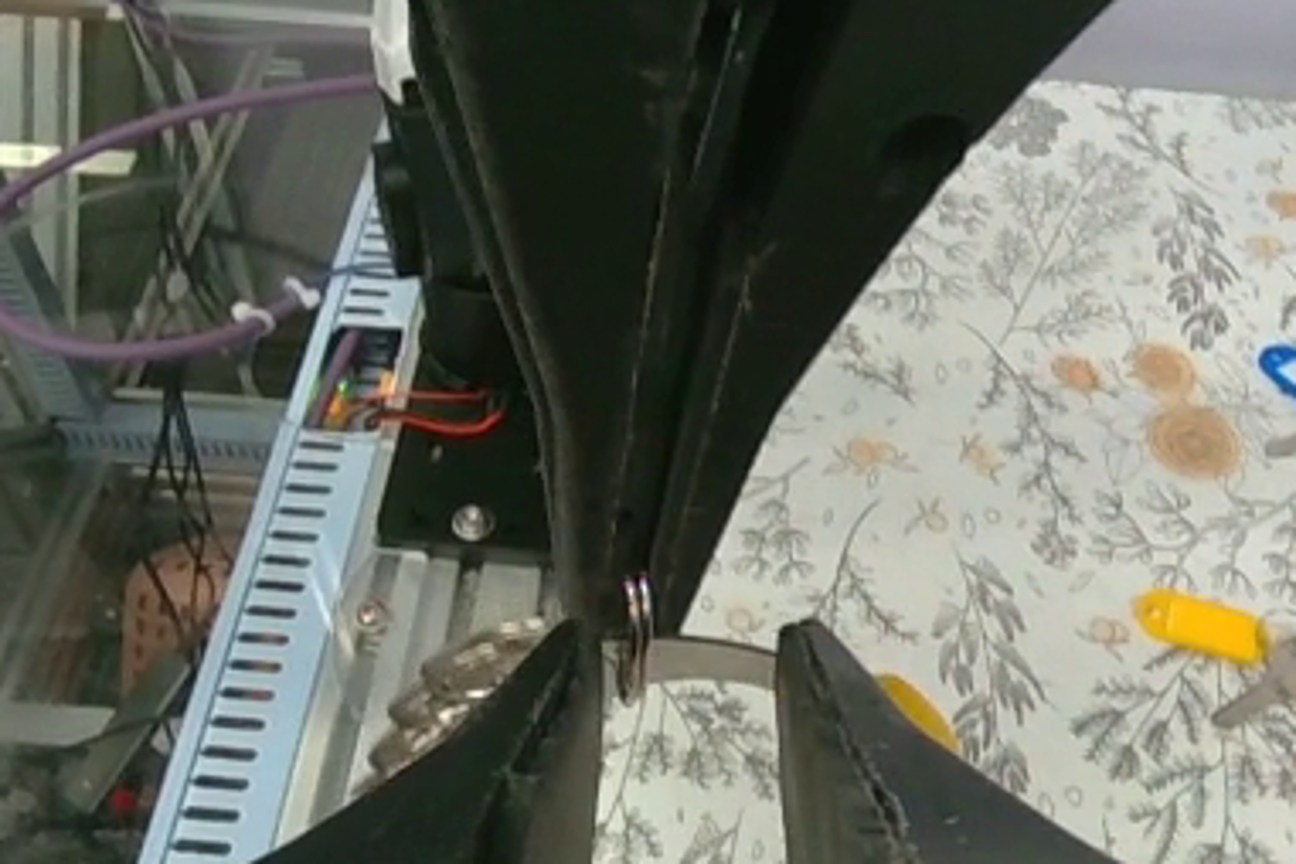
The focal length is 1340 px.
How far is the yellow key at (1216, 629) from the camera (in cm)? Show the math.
True size ≈ 4.8 cm
Opposite edges: (1138, 610), (1267, 642)
Size in pixels = √((1267 − 1138)² + (642 − 610)²) = 133 px
Depth = focal length × true size / size in pixels = 1340 × 4.8 / 133 = 48.4 cm
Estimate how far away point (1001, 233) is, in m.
0.617
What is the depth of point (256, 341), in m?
0.550
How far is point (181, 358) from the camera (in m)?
0.540
